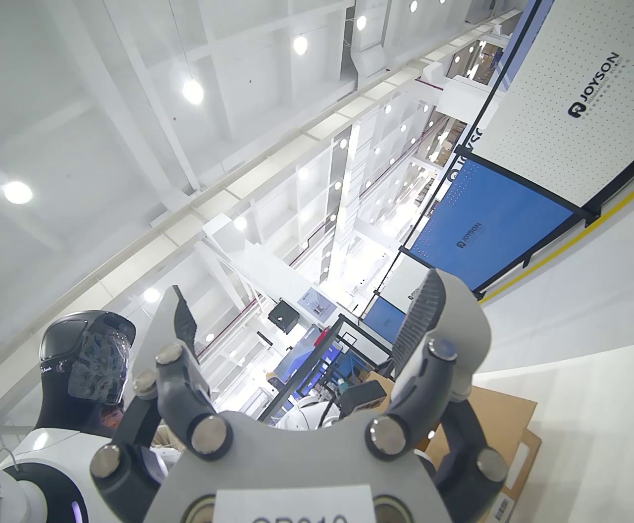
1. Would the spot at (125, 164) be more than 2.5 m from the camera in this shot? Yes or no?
Yes
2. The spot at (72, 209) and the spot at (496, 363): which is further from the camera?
The spot at (72, 209)
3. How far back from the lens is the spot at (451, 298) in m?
0.08 m
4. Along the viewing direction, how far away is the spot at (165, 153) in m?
3.65 m
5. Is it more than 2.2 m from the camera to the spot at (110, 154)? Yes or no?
Yes
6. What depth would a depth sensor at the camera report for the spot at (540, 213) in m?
1.95 m
